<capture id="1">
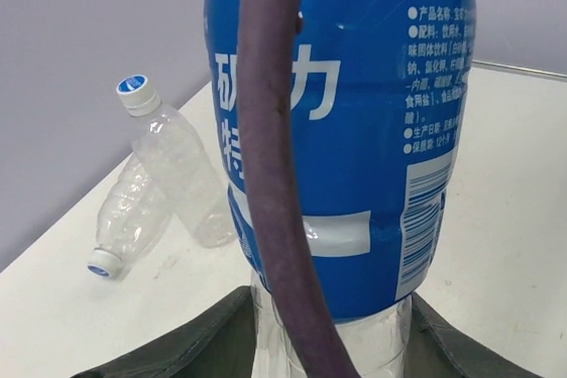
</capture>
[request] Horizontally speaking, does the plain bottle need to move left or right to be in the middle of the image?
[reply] right
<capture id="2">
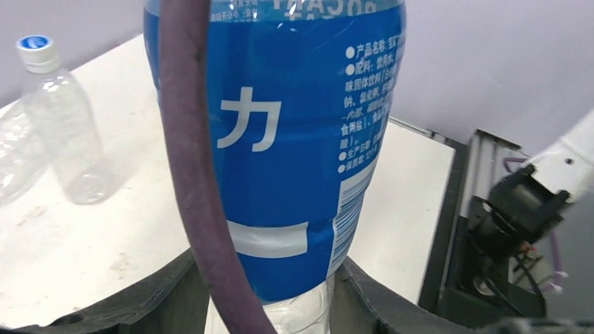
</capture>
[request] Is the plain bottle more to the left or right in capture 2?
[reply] left
